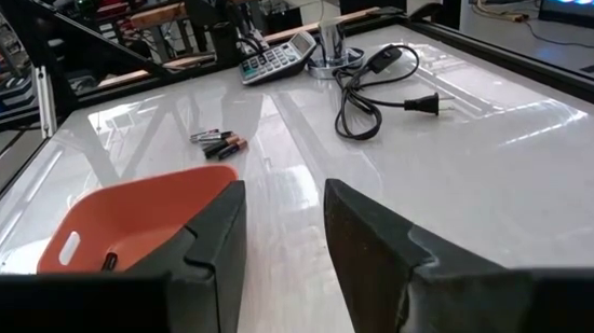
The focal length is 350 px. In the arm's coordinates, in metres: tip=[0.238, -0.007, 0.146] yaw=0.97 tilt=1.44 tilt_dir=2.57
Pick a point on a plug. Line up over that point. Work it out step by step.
Plug: at (427, 103)
Spot straight below the gripper: below the picture
Gap right in the picture ~ 0.162 m
Gap up in the picture ~ 0.281 m
Picture right, in the arm's axes = (cos(yaw), sin(yaw)) = (cos(0.97), sin(0.97)) = (0.565, 0.825)
Picture up, in the arm's axes = (-sin(yaw), cos(yaw)) = (-0.825, 0.565)
Move = gap right * picture right + gap up * picture up = 0.162 * (0.565, 0.825) + 0.281 * (-0.825, 0.565) = (-0.140, 0.292) m
Goal = tip + move = (0.238, -0.007) + (-0.140, 0.292) = (0.098, 0.285) m
Length of the move = sqrt((-0.140)**2 + 0.292**2) = 0.324 m
Lined up before moving (within 0.02 m)? 0.324 >= 0.02, so no
